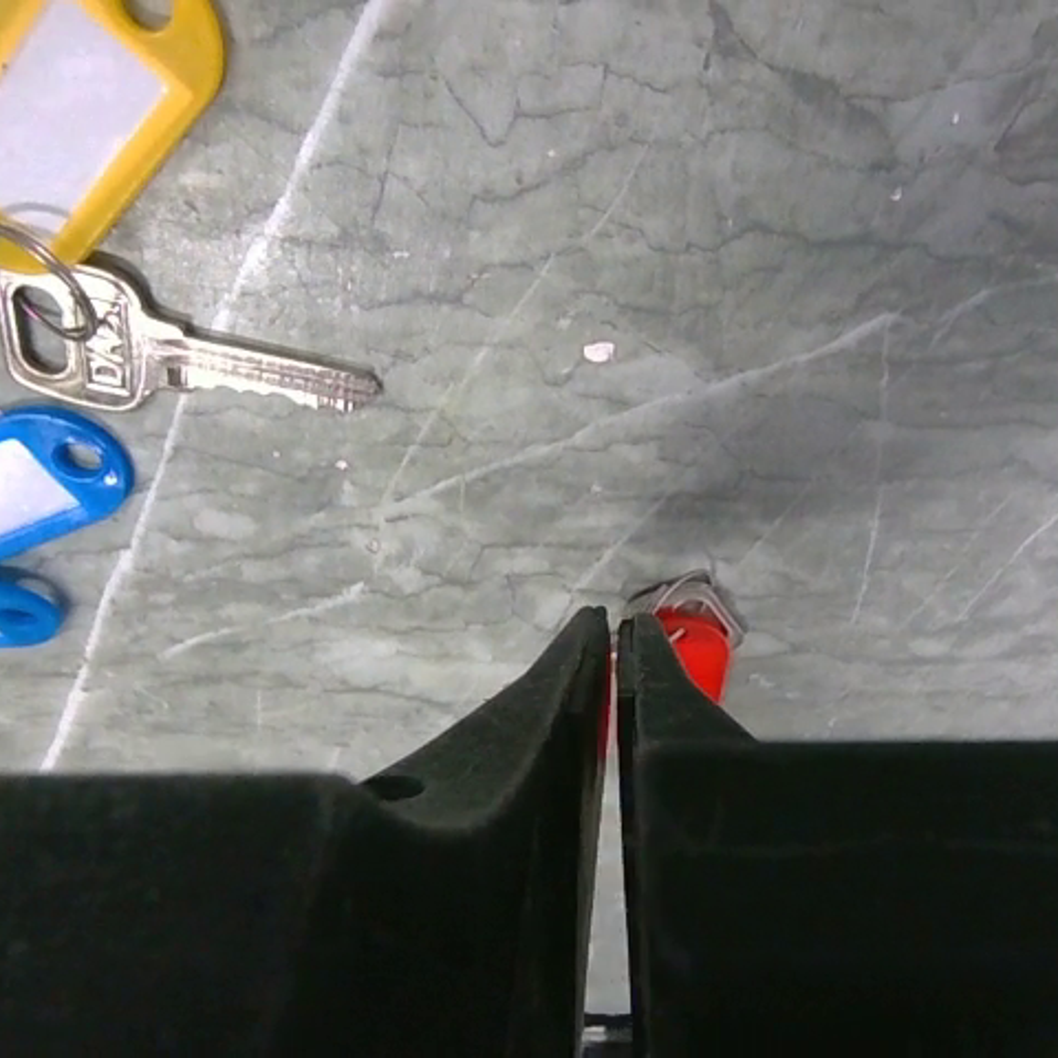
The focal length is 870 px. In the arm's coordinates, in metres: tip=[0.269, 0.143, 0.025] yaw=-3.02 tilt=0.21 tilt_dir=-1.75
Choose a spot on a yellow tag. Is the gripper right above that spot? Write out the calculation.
Yellow tag: pixel (62, 104)
Where the gripper would land: (627, 553)
Offset right in the picture ≈ -0.069 m
Offset up in the picture ≈ 0.081 m
Picture right, in the arm's axes = (cos(yaw), sin(yaw)) = (cos(-3.02), sin(-3.02)) = (-0.993, -0.121)
Picture up, in the arm's axes = (-sin(yaw), cos(yaw)) = (0.121, -0.993)
Move = offset right * picture right + offset up * picture up = -0.069 * (-0.993, -0.121) + 0.081 * (0.121, -0.993) = (0.078, -0.072) m
New position = tip + move = (0.269, 0.143) + (0.078, -0.072) = (0.347, 0.071) m
Length of the move = sqrt(0.078^2 + (-0.072)^2) = 0.106 m
Lined up (within 0.02 m)? 0.106 >= 0.02, so no
